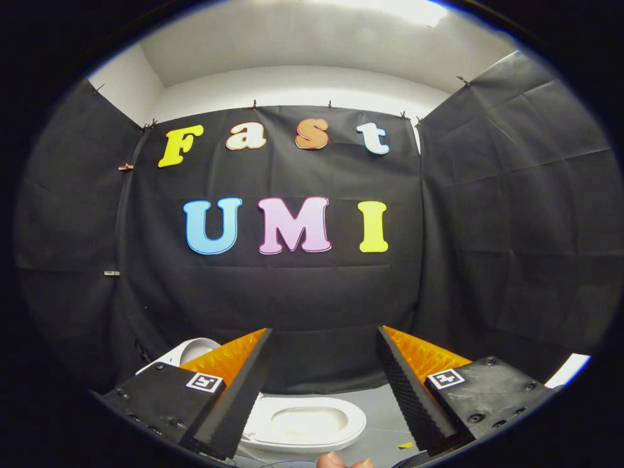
The image puts point <484, 221> at a depth of 64.3 centimetres.
Straight-line distance, point <354, 174> to point <484, 221>: 72.9 centimetres.
Point <354, 174> is at a depth of 109.6 centimetres.
As far as I can tell, point <182, 322> is 91.6 centimetres from the camera.
